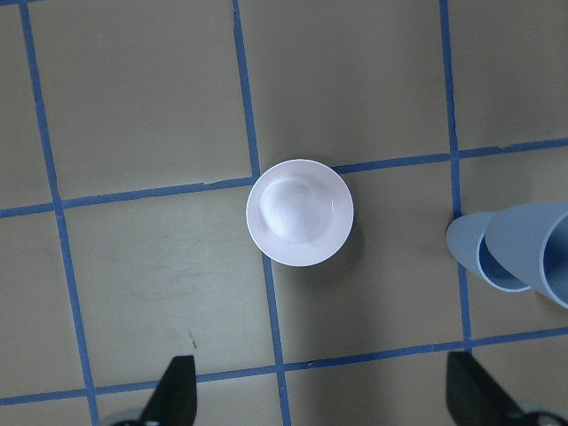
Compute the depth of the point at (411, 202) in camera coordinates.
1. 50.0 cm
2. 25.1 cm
1
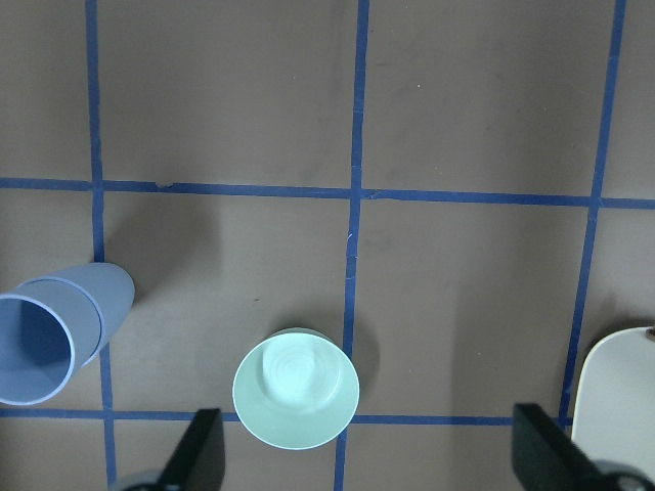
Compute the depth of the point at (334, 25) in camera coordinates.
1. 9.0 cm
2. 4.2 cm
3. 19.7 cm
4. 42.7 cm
4
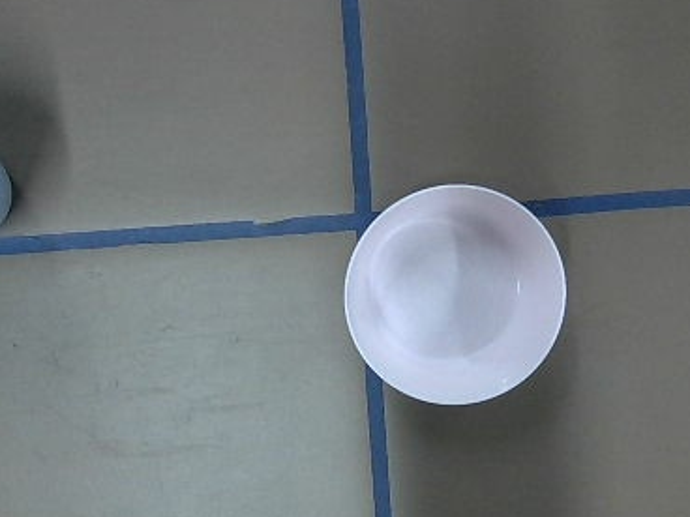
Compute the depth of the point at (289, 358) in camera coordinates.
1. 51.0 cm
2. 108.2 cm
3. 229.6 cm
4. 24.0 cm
1
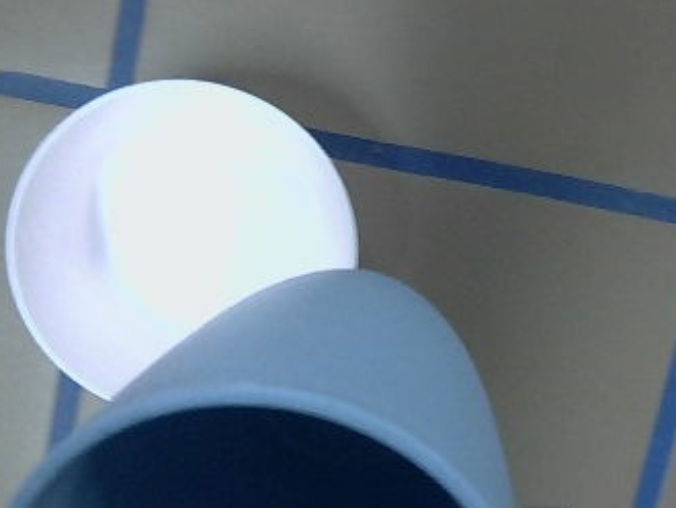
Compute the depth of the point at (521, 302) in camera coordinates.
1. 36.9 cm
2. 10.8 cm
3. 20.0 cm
1
